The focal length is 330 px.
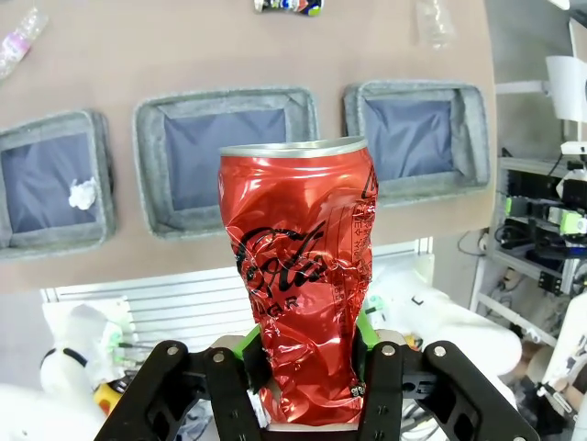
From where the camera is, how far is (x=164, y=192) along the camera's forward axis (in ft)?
1.769

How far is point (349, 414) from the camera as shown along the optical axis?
0.123 m

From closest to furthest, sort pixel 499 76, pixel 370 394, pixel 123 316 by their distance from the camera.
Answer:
pixel 370 394 → pixel 123 316 → pixel 499 76

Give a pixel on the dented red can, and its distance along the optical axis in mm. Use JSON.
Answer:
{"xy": [298, 277], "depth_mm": 102}

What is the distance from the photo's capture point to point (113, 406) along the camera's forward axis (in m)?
0.710

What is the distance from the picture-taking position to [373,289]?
0.839m

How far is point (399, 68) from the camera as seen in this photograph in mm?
594

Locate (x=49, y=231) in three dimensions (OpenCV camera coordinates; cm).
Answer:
(-45.6, 1.1, 50.2)

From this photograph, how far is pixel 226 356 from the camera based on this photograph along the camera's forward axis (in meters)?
0.102

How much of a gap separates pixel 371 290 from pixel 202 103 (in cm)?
61.2

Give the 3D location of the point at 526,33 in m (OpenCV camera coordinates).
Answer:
(1.630, -1.346, 1.645)

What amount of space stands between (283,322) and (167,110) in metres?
0.497

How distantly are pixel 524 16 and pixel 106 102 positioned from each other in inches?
102.01

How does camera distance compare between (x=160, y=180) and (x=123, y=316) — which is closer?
(x=160, y=180)

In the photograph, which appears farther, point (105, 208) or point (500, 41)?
point (500, 41)

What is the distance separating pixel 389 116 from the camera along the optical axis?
0.605 meters

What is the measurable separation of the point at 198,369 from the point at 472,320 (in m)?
0.659

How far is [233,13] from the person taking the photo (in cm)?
49.8
